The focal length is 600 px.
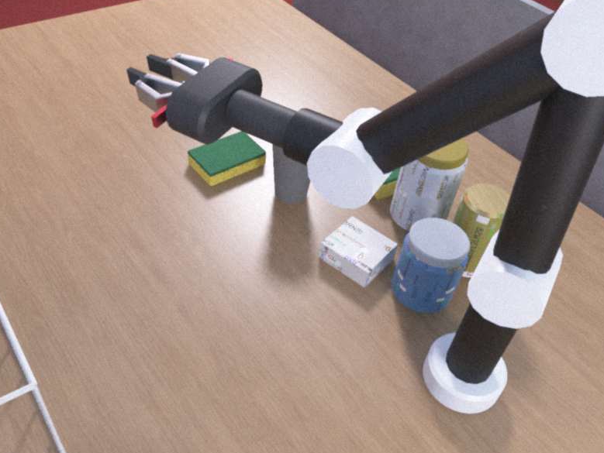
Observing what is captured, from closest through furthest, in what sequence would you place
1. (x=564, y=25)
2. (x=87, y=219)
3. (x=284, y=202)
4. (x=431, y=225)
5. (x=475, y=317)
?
(x=564, y=25)
(x=475, y=317)
(x=431, y=225)
(x=87, y=219)
(x=284, y=202)

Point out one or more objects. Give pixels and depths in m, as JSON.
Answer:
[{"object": "box", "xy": [357, 251], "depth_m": 0.801}, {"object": "sponge", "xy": [226, 157], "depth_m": 0.924}, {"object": "jar", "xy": [429, 185], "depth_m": 0.807}]

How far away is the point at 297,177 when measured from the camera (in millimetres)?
858

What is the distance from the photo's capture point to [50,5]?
2541mm

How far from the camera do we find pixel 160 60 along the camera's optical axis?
67.5 centimetres

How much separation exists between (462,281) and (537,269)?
292 mm

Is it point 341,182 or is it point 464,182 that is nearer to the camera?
point 341,182

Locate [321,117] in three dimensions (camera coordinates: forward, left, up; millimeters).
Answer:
(579, -19, 106)

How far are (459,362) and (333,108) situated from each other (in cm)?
58.2

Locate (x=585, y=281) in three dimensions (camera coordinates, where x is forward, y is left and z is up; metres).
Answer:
(0.842, -0.401, -0.078)

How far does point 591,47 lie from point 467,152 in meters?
0.417

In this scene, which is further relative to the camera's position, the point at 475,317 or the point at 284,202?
the point at 284,202

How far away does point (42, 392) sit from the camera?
0.649 m

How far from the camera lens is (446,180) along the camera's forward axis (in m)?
0.800

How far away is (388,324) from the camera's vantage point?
757 millimetres

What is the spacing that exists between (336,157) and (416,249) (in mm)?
222

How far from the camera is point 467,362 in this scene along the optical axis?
0.645m

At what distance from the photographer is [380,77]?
1186 millimetres
